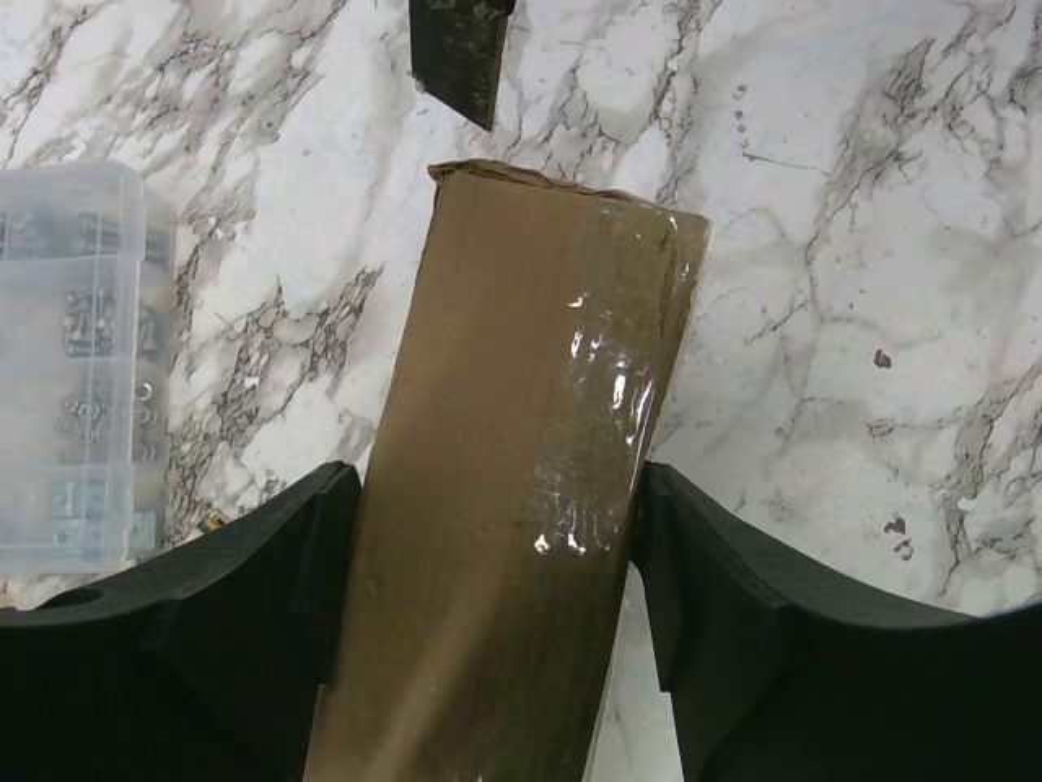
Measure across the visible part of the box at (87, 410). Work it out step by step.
Actual size ≈ 19.9 cm
Edges: (87, 165), (87, 571)
Apparent size = 571 - 165 = 406 px
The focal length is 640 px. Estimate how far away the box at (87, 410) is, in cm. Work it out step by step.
Depth = focal length × actual size / apparent size = 640 × 19.9 / 406 = 31.4 cm
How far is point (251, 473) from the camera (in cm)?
33.2
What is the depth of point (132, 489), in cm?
30.1
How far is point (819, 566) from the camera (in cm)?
8.5
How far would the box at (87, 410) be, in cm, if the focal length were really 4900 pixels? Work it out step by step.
Depth = focal length × actual size / apparent size = 4900 × 19.9 / 406 = 240.2 cm
